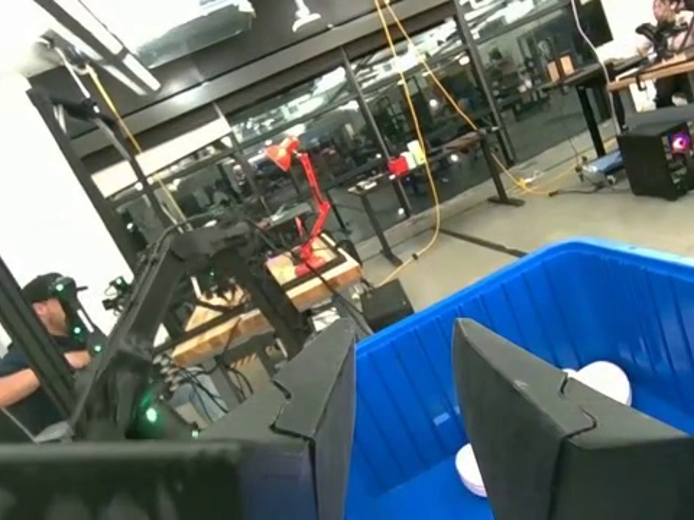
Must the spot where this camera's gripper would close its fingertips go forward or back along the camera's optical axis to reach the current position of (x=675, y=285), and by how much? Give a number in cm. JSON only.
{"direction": "forward", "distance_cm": 33.6}

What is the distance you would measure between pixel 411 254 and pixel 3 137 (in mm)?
3353

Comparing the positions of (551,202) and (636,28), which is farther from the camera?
(551,202)

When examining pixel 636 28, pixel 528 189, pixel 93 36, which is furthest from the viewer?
pixel 528 189

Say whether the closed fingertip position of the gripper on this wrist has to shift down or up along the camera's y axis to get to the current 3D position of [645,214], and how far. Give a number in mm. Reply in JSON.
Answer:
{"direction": "up", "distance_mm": 339}

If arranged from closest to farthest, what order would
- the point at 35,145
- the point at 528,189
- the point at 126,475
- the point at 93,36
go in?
the point at 126,475 → the point at 35,145 → the point at 93,36 → the point at 528,189

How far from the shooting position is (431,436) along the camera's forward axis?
621 millimetres

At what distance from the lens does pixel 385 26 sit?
4.975 metres

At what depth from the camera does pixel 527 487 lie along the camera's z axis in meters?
0.070

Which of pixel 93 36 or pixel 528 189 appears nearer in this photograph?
pixel 93 36

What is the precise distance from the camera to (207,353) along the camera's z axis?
1.797m

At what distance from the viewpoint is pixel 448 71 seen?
5.025 m

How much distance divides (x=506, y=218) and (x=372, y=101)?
1935mm

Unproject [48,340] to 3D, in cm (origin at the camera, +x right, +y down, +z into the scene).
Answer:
(-44.0, 11.9, 71.3)

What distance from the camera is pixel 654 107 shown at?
3523 millimetres

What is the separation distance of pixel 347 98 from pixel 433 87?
93.6cm

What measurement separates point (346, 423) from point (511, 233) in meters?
4.264

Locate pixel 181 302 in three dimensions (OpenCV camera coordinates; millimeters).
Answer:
(-778, 201, 2262)

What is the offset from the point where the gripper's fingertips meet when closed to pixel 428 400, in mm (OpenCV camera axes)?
(92, 167, 505)

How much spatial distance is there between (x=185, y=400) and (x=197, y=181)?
3.583 meters

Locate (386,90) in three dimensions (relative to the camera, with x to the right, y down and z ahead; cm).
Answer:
(43.8, -184.7, 509.0)

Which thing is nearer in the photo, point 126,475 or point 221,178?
point 126,475

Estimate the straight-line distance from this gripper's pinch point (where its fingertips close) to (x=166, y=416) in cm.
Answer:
51.6

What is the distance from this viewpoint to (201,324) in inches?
77.69

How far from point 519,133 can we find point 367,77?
1.784 metres

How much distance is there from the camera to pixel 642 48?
3560 mm

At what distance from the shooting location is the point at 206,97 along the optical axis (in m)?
5.117
